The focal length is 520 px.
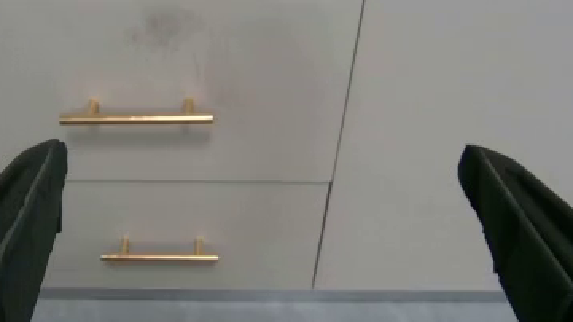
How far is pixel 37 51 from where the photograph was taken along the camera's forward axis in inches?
17.89

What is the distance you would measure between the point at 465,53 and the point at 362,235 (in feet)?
0.866

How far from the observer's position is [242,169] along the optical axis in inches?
22.54

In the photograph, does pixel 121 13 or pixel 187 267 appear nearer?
pixel 121 13

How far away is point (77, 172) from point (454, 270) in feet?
1.663

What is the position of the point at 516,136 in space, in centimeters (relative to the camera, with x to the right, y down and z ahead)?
(23.5, -2.5, 56.8)

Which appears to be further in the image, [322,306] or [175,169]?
[322,306]

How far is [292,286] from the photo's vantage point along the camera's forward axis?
29.35 inches

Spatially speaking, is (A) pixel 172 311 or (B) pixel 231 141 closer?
(B) pixel 231 141

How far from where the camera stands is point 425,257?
0.702 meters

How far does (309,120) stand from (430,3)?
6.03 inches

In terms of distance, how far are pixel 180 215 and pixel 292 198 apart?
0.136m

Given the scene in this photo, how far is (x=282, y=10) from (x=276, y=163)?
179 mm

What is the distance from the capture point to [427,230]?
26.07 inches

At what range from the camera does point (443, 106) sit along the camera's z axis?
1.739 ft

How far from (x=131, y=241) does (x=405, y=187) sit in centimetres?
34.3

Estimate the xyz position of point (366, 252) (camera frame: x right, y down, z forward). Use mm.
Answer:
(102, 119, 688)

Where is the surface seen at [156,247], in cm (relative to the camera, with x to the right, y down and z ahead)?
(-16.9, 11.3, 66.1)

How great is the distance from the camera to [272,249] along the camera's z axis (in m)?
0.676

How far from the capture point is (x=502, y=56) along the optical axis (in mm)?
495

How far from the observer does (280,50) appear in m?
0.471
